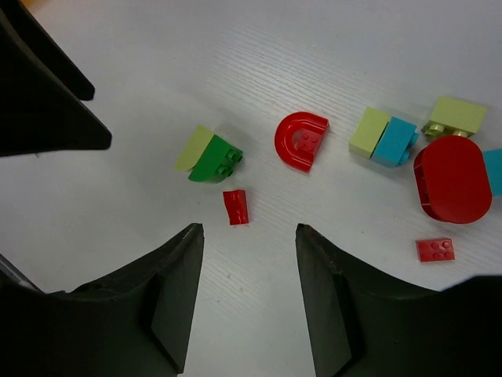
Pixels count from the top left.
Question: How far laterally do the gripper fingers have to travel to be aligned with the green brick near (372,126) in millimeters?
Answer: 93 to the right

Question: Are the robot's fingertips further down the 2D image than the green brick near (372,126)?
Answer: yes

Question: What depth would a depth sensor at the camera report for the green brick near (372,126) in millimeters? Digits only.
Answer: 234

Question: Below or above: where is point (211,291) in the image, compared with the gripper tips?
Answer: below

